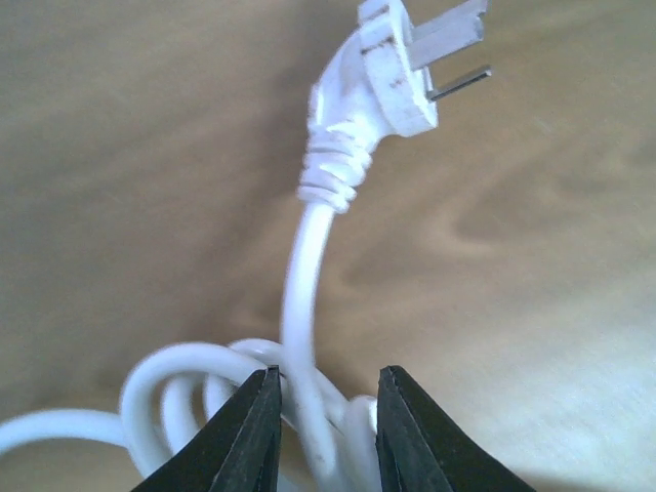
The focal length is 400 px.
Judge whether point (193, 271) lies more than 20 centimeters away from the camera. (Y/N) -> N
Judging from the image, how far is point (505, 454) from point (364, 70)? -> 11.6 centimeters
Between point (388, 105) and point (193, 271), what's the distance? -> 7.2 centimeters
